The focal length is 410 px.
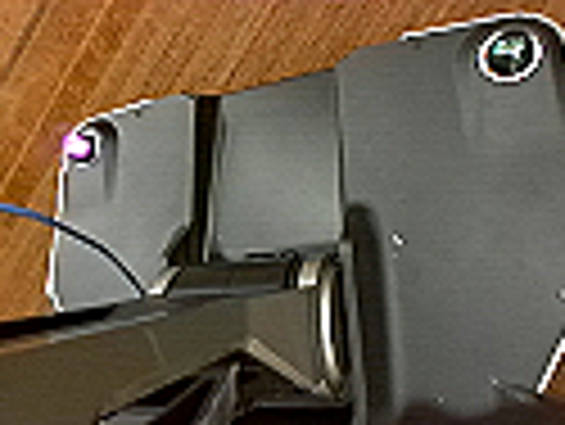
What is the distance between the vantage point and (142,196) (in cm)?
53.6

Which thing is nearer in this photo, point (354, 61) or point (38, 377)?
point (38, 377)

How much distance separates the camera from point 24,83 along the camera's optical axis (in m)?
1.01

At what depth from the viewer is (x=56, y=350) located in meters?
0.14

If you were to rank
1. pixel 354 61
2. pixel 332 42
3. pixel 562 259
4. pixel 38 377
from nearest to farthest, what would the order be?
1. pixel 38 377
2. pixel 562 259
3. pixel 354 61
4. pixel 332 42

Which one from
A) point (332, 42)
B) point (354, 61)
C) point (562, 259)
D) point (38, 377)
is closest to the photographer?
point (38, 377)

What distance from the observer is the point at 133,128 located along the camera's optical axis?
1.862ft

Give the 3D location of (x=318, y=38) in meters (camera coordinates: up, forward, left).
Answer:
(0.318, 0.741, -0.066)

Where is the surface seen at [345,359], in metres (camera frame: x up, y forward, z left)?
(-0.126, 0.346, -0.054)

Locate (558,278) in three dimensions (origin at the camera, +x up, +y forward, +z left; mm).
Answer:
(-56, 334, -233)

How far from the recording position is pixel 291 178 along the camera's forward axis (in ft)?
1.60

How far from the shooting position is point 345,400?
359mm

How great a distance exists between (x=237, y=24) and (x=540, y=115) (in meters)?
0.61

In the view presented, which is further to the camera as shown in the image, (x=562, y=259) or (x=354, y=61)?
(x=354, y=61)

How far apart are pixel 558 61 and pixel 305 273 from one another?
0.31 meters

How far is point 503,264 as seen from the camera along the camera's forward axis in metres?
0.35

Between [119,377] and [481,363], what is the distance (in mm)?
302

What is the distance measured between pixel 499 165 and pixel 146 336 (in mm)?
338

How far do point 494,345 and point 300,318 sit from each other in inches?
6.90

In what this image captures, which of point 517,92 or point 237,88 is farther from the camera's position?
point 237,88

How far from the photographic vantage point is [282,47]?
0.77 metres

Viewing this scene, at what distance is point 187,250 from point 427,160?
0.29 meters

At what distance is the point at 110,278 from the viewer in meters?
0.53
